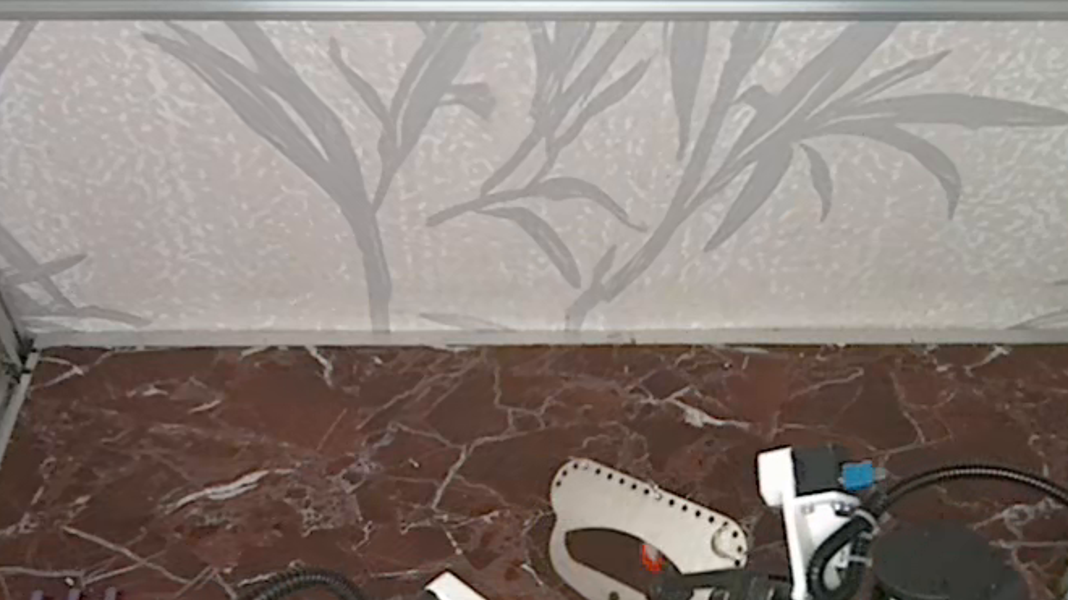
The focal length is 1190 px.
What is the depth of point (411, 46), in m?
1.027
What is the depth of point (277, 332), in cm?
127.7
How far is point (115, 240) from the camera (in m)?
1.182
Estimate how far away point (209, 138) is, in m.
1.095
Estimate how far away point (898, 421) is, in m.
1.178
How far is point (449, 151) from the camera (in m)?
1.109
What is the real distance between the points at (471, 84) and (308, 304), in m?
0.319
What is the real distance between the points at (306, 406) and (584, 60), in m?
0.430
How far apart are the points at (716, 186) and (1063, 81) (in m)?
0.318
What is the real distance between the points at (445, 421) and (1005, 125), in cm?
59.4
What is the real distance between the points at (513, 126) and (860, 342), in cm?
44.4
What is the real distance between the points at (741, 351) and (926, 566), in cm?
68.2
